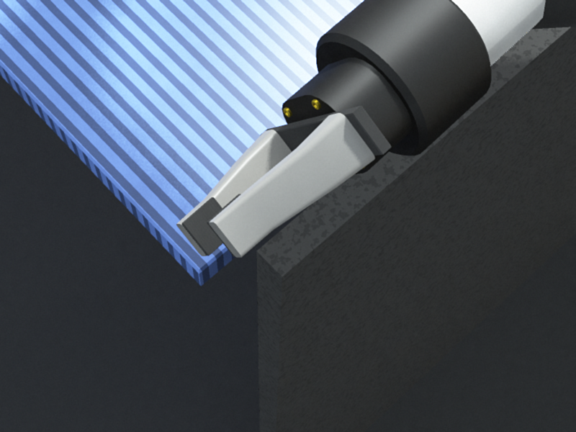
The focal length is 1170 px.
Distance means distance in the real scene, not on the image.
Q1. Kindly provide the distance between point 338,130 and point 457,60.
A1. The distance separating point 338,130 and point 457,60 is roughly 2.9 inches.

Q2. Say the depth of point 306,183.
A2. The z-distance from the camera to point 306,183 is 19.6 inches.

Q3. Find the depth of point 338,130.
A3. Looking through the camera, point 338,130 is about 19.6 inches away.

